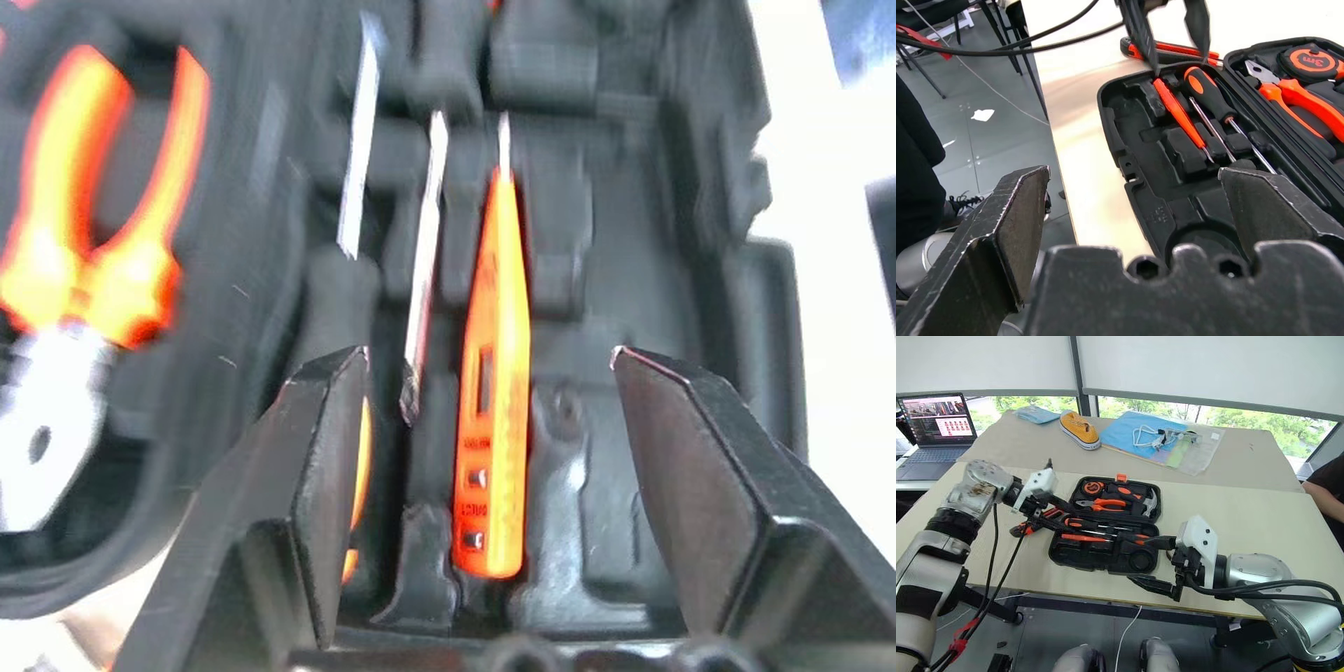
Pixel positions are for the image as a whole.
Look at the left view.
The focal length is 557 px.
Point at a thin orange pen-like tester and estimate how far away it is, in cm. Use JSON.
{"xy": [490, 405], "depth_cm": 13.2}
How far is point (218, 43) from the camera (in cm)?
16.1
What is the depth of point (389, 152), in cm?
15.6
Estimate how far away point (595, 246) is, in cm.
16.6
